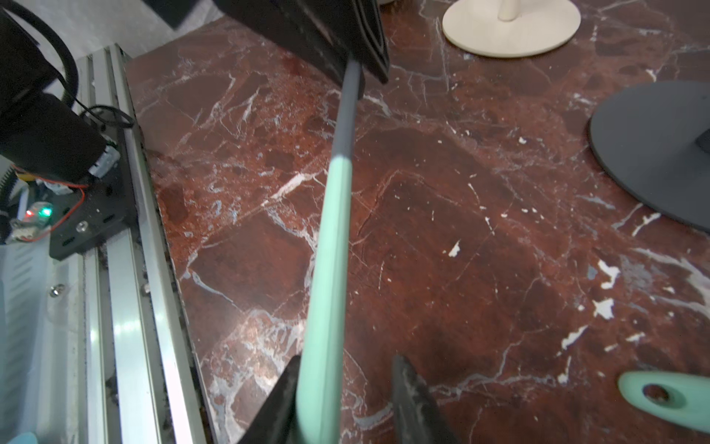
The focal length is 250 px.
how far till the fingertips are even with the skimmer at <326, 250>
0.005 m.
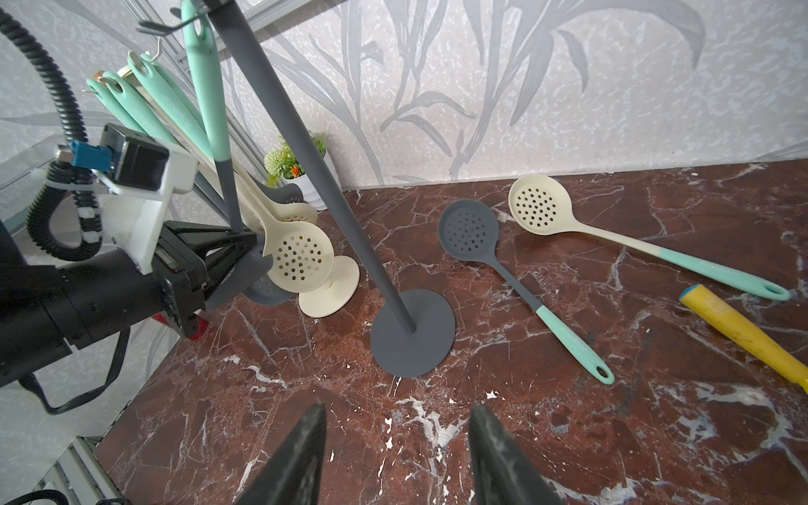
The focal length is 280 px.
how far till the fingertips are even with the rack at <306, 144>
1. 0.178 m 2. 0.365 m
1.
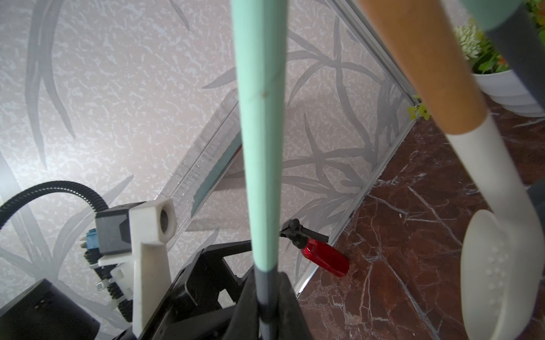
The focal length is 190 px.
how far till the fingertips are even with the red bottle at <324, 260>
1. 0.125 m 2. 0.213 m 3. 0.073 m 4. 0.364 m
2.
